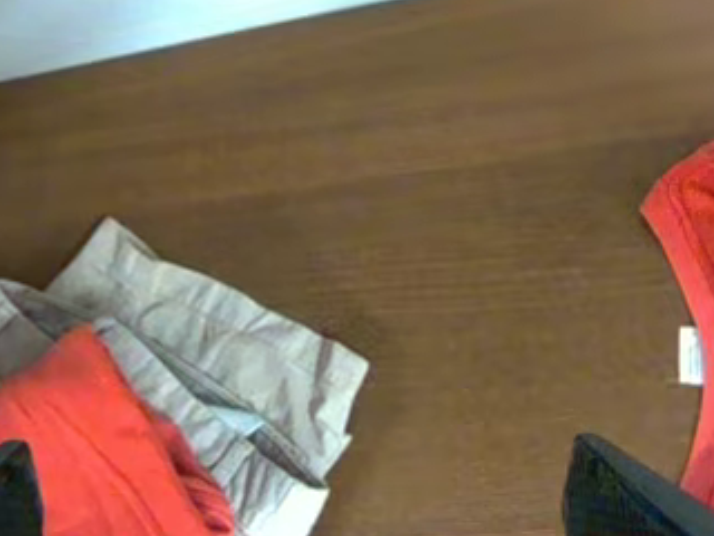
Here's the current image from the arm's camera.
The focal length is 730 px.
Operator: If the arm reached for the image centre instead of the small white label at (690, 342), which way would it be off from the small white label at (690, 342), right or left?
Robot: left
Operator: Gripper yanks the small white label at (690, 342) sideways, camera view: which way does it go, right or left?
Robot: left
